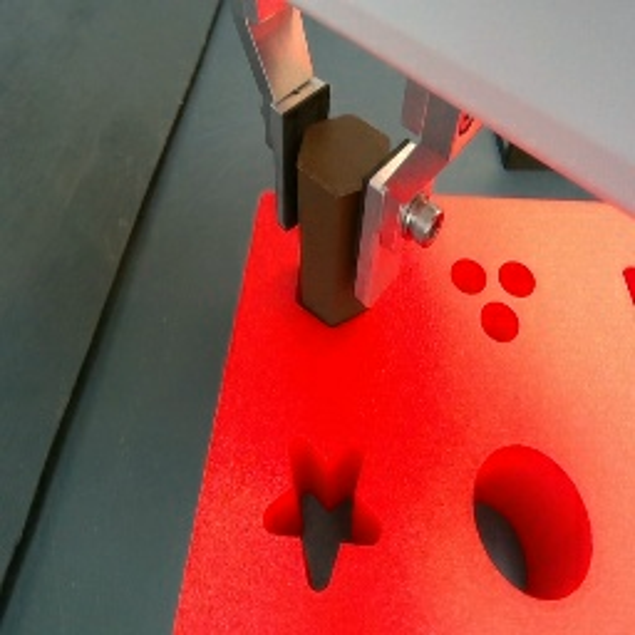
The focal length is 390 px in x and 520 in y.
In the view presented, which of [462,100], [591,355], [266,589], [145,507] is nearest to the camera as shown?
[462,100]

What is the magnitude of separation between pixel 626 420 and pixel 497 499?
51mm

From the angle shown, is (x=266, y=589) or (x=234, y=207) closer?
(x=266, y=589)

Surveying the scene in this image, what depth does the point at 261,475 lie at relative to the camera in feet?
0.43

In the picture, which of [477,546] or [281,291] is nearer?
[477,546]

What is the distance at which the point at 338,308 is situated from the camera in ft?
0.49

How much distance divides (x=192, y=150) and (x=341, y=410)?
0.23 metres

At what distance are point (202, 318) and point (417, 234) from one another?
0.502ft

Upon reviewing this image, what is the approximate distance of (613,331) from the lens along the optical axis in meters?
0.15

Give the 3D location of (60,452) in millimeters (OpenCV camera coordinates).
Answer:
(-127, 51, 196)

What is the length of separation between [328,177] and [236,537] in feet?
0.29

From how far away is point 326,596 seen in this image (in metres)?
0.11

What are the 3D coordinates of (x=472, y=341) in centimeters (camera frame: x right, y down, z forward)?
(6.3, 0.6, 15.1)

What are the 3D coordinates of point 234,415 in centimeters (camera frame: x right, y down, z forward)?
(-2.7, 2.6, 14.1)

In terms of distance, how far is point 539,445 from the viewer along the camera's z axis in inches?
5.18

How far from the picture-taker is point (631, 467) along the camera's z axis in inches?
4.98

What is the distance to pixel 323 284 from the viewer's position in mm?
142

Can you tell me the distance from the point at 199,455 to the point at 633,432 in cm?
17.6

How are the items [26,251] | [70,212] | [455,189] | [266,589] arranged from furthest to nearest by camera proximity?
[455,189]
[70,212]
[26,251]
[266,589]

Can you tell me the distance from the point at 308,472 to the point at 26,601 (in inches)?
5.20

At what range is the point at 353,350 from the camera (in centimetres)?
15.2

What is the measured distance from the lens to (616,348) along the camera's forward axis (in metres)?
0.15

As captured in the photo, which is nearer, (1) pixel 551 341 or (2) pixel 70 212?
(1) pixel 551 341
